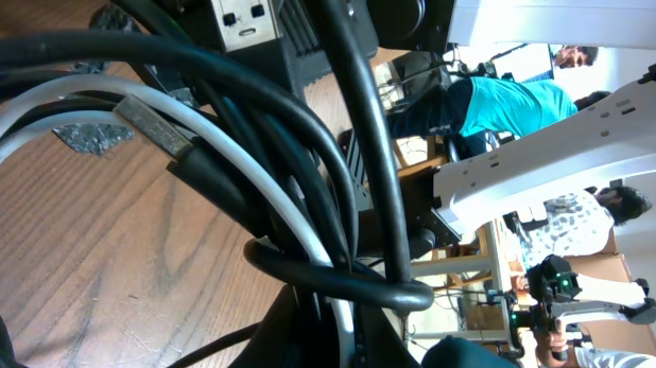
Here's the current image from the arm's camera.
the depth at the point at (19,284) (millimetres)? 194 mm.
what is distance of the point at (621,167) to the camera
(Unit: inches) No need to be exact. 10 in.
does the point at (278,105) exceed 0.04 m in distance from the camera Yes.
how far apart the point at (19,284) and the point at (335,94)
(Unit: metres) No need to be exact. 0.51 m.
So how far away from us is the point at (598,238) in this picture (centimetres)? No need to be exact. 209 cm.
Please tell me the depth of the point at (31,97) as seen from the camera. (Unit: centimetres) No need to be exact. 7 cm.
